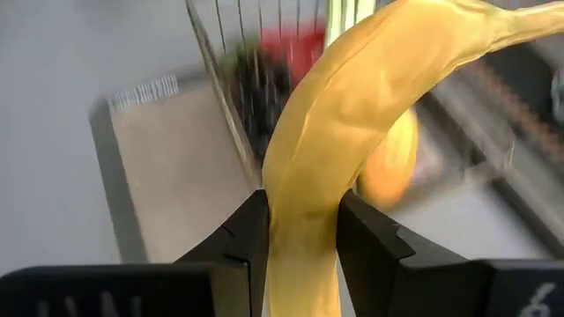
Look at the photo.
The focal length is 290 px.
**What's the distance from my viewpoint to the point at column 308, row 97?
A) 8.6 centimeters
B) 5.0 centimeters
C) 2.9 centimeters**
A)

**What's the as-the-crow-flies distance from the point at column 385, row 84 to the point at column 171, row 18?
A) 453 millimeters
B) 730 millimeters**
A)

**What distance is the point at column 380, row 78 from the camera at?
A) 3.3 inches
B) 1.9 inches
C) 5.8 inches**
A)

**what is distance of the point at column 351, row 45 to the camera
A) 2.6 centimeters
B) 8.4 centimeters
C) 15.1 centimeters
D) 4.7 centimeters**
B)

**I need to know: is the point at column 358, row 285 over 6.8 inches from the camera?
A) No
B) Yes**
A)

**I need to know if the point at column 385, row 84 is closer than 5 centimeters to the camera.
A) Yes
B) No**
B)

